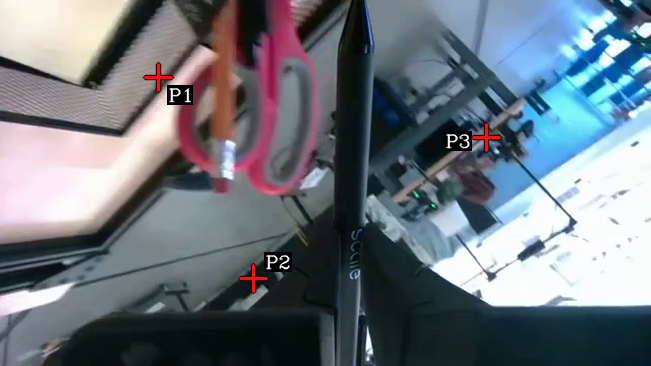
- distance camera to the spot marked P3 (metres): 2.60
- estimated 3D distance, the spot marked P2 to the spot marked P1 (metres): 4.26
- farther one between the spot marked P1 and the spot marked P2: spot marked P2
